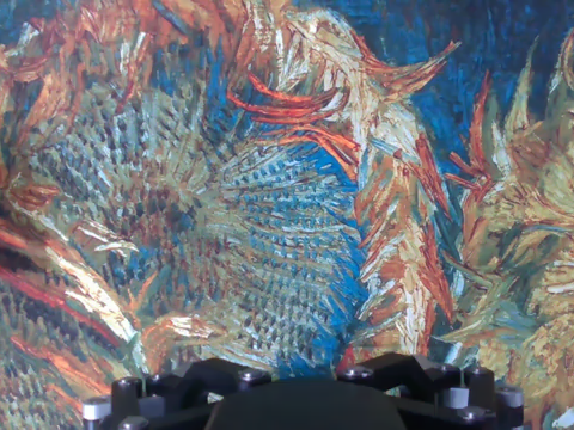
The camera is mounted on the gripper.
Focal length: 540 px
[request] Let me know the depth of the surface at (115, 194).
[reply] 43.3 centimetres.
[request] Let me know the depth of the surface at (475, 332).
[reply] 42.7 centimetres.
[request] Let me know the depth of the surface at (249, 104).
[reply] 43.1 centimetres.
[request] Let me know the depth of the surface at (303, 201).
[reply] 43.1 centimetres.
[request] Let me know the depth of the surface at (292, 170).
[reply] 43.1 centimetres.
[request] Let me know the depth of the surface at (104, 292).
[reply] 43.3 centimetres.
